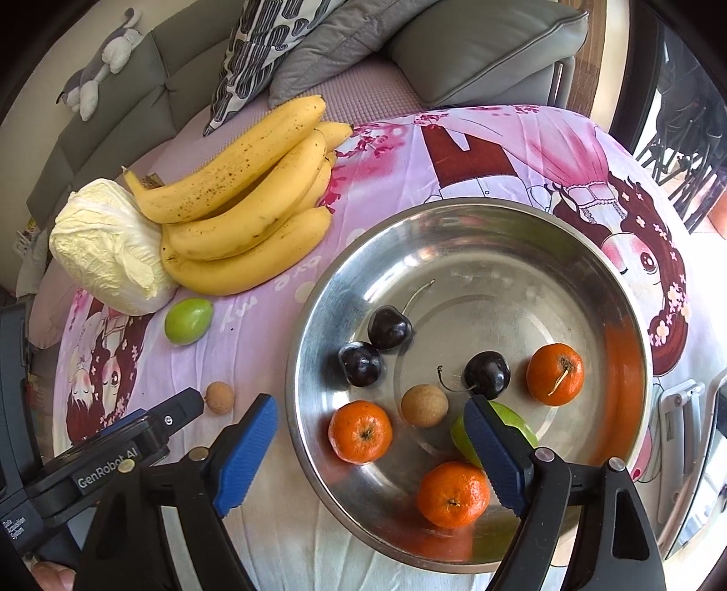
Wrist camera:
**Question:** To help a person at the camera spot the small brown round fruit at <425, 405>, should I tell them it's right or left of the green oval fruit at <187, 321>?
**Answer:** right

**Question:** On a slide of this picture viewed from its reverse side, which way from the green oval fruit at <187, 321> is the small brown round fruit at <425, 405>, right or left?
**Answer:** left

